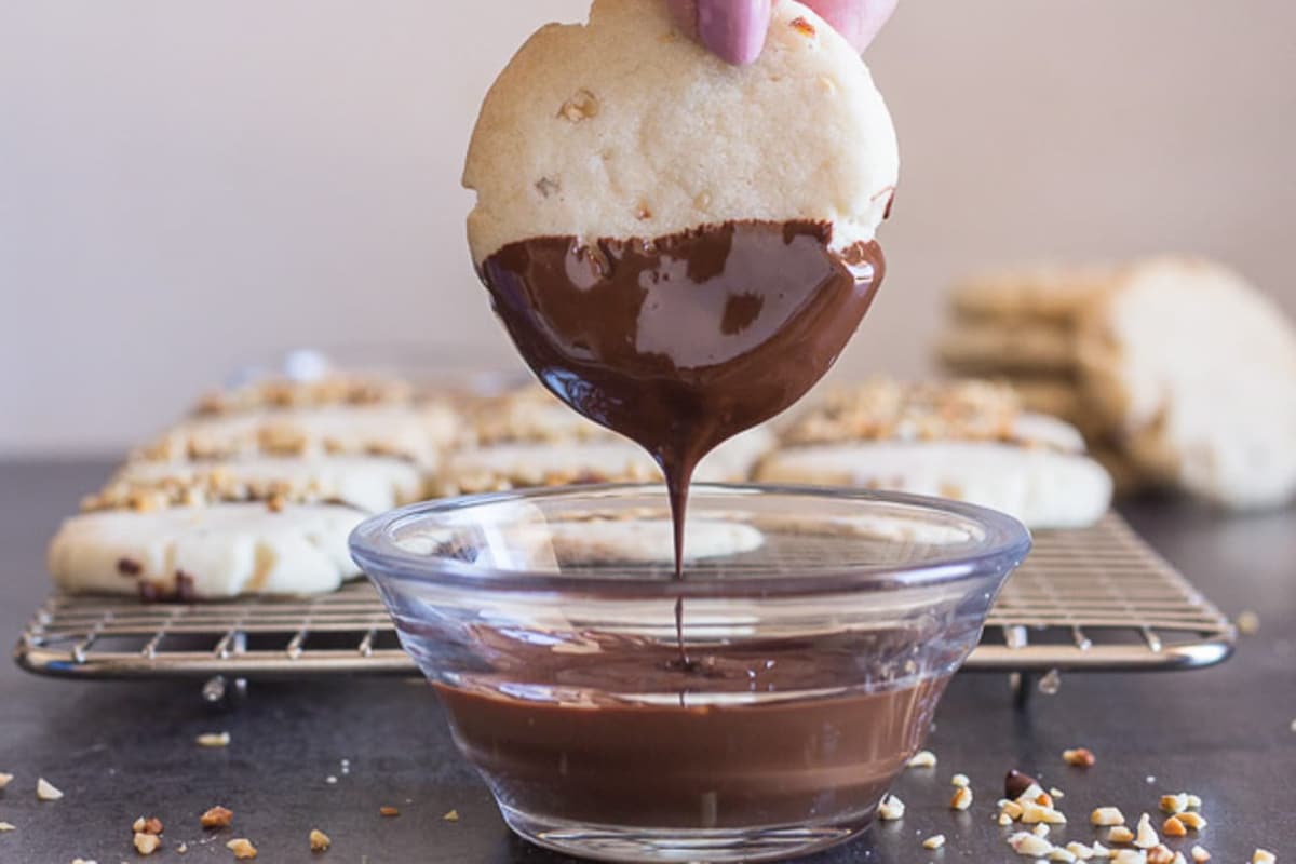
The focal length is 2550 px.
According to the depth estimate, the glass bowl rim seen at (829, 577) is 13.4 in from the camera.
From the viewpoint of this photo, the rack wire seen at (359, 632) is 18.0 in away.
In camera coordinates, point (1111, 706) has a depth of 17.2 in.
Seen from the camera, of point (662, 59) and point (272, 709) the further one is point (272, 709).
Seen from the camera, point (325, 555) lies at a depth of 18.8 in.
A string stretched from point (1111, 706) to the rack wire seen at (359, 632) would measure 5.3 in.
